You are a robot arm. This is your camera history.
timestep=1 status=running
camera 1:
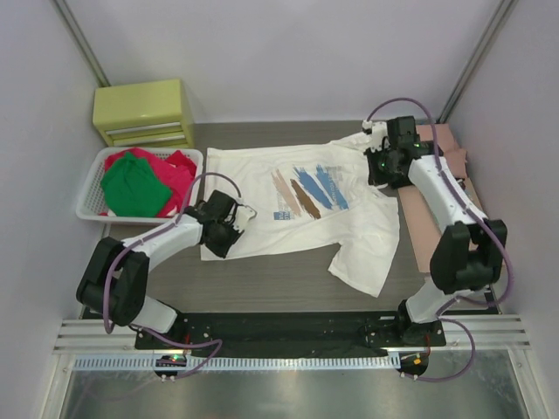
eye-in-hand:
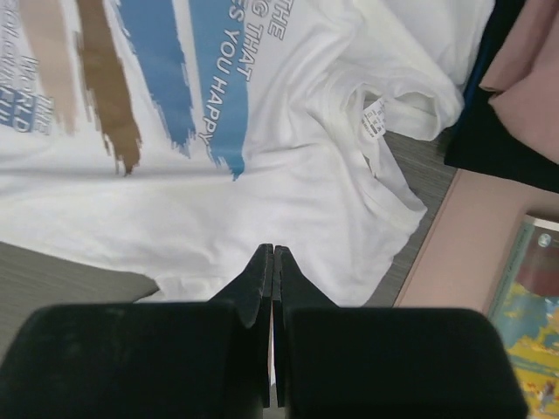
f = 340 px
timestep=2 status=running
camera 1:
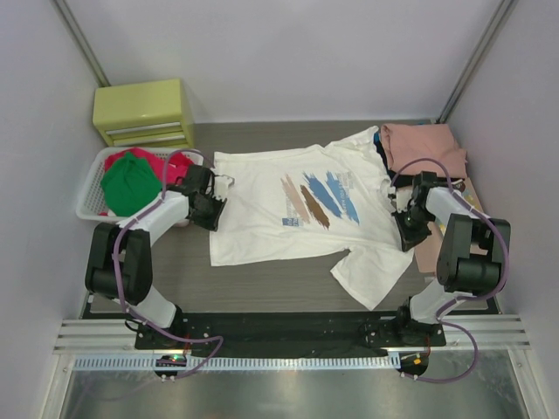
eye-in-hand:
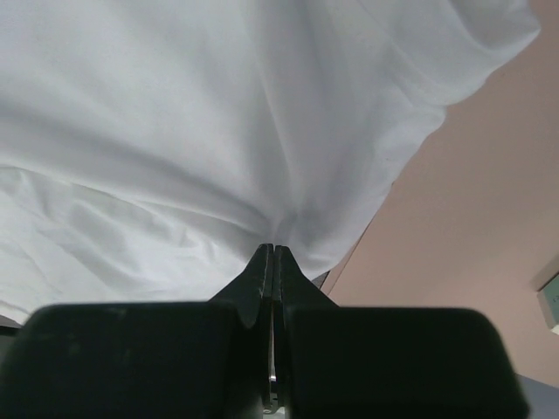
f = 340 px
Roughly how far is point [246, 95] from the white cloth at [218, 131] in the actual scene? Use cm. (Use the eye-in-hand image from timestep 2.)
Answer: 1.7 cm
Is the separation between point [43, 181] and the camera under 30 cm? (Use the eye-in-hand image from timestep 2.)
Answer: Yes
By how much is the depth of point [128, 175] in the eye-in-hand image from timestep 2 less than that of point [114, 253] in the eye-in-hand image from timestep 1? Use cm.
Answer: 18.6 cm
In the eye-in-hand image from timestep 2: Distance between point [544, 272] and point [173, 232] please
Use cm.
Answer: 16.9 cm
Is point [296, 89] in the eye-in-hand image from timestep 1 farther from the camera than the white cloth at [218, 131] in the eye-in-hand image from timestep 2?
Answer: Yes
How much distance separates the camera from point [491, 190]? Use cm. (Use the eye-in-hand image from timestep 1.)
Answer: 28.9 cm
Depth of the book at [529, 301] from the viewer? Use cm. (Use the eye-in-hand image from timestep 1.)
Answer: 28.5 cm
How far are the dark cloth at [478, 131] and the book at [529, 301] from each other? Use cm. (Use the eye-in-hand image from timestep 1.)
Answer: 15.3 cm
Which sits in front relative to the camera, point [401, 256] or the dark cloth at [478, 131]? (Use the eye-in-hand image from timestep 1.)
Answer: The dark cloth at [478, 131]
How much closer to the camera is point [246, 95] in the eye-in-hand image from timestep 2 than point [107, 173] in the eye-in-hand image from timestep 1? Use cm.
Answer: 19.2 cm
